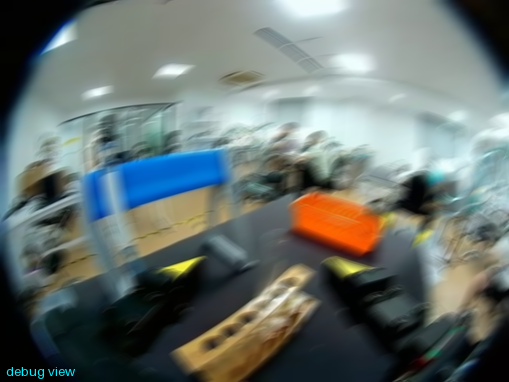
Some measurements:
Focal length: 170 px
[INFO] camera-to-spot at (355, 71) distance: 7 ft.
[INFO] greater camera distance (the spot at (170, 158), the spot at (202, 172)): The spot at (202, 172).
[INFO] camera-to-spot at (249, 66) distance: 9 ft.
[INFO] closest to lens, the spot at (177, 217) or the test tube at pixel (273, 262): The test tube at pixel (273, 262).
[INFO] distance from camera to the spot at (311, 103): 16 ft.
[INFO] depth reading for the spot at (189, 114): 13 ft.
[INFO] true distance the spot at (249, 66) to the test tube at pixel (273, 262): 13 ft.
